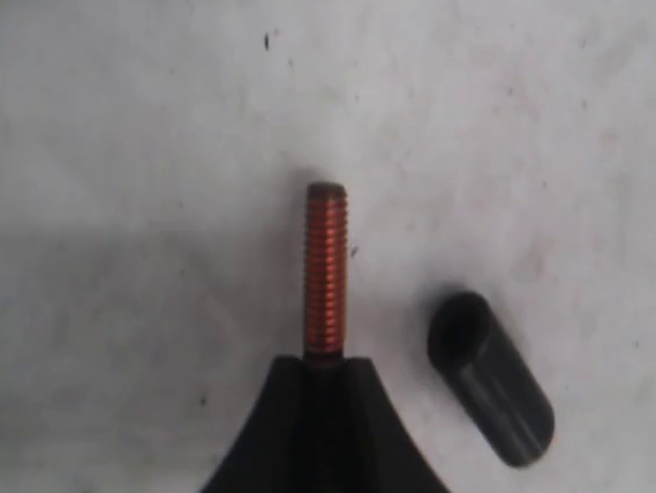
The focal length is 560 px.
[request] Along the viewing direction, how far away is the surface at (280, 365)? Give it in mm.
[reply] I'd estimate 116 mm.
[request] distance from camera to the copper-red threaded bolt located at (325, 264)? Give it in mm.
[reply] Its depth is about 113 mm.
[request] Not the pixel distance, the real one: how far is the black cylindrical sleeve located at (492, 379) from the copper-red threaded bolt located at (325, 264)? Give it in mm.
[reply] About 48 mm, straight-line.
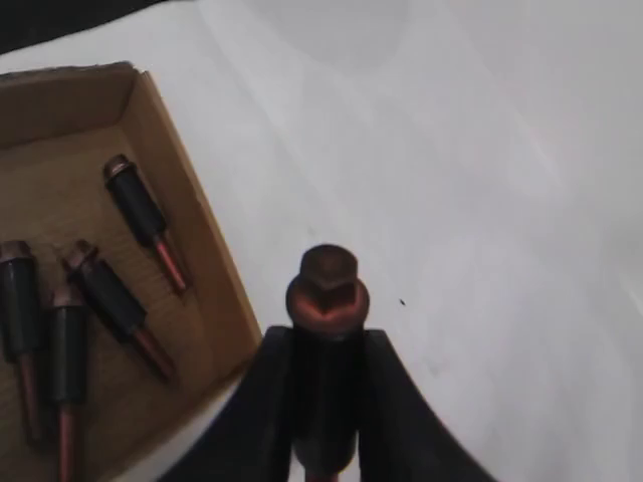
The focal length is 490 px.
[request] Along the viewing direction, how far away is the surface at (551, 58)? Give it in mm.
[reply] I'd estimate 463 mm.
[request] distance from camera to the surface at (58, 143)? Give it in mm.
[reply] Its depth is about 257 mm.
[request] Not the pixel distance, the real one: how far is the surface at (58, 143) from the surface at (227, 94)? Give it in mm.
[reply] About 114 mm, straight-line.
